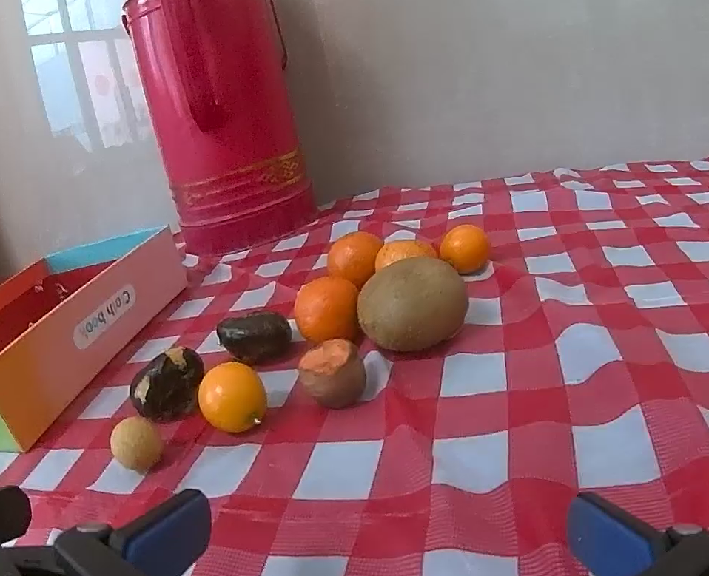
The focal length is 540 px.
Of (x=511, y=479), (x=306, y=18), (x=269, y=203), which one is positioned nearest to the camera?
(x=511, y=479)

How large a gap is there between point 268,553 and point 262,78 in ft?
1.48

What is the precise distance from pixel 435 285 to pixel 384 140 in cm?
39.4

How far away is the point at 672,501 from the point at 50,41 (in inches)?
33.31

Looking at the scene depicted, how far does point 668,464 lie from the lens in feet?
0.52

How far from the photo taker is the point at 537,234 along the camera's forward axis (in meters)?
0.40

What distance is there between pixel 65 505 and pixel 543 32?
607 millimetres

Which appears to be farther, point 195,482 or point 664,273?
point 664,273

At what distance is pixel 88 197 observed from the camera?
0.72 m

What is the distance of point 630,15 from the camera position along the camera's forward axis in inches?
20.04

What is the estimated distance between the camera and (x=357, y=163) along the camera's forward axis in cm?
64.0

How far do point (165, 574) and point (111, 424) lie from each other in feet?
0.69

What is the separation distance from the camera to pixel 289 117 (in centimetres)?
54.9

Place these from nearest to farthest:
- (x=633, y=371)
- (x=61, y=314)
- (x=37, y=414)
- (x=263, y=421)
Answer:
(x=633, y=371), (x=263, y=421), (x=37, y=414), (x=61, y=314)

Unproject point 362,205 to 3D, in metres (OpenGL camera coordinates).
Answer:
(0.008, 0.089, -0.585)

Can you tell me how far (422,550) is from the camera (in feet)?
0.52

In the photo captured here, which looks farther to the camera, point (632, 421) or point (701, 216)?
point (701, 216)

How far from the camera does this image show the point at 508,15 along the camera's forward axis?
54.2 centimetres

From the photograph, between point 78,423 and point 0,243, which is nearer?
point 78,423

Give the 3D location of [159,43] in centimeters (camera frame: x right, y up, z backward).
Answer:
(-18.6, 23.7, -46.7)

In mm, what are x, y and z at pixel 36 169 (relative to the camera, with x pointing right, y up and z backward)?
(-478, 193, -722)

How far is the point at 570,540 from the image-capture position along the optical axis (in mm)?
114

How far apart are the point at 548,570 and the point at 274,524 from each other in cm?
9.9
